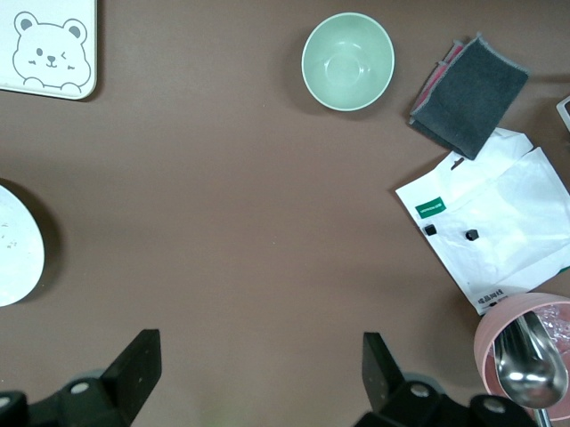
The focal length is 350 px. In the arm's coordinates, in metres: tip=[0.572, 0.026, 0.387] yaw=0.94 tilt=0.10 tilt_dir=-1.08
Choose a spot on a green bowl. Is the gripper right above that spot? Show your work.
Green bowl: pixel (347, 62)
Spot straight below the gripper: (288, 202)
Error right in the image ~ 0.086 m
Error up in the image ~ 0.203 m
Image right, in the arm's axes = (cos(yaw), sin(yaw)) = (cos(0.94), sin(0.94)) = (0.590, 0.808)
Image up, in the arm's axes = (-sin(yaw), cos(yaw)) = (-0.808, 0.590)
Move = error right * image right + error up * image up = 0.086 * (0.590, 0.808) + 0.203 * (-0.808, 0.590) = (-0.113, 0.189) m
New position = tip + move = (0.572, 0.026) + (-0.113, 0.189) = (0.459, 0.215) m
Distance to move = sqrt((-0.113)**2 + 0.189**2) = 0.220 m
Lined up (within 0.02 m)? 0.220 >= 0.02, so no
